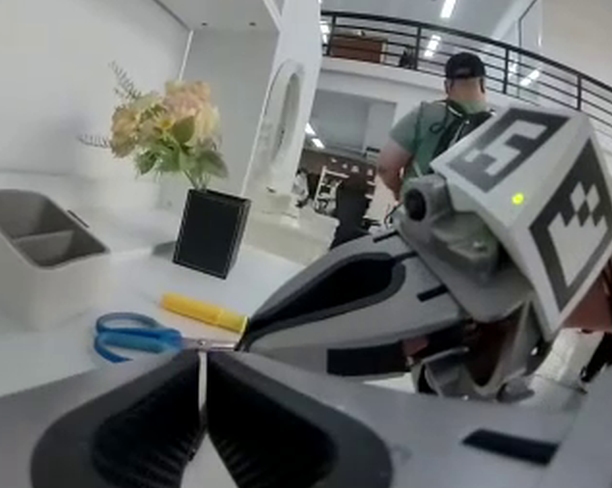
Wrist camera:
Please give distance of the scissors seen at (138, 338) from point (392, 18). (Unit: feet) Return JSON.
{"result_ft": 16.9}
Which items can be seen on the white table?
Blue-handled scissors, a yellow object, flowers in a black vase, and a divided grey box.
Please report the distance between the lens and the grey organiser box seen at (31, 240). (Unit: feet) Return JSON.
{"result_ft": 0.6}
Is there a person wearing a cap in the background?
Yes, there is.
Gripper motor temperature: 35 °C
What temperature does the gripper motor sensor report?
The gripper motor sensor reports 35 °C.
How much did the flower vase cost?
Can't tell from the photo.
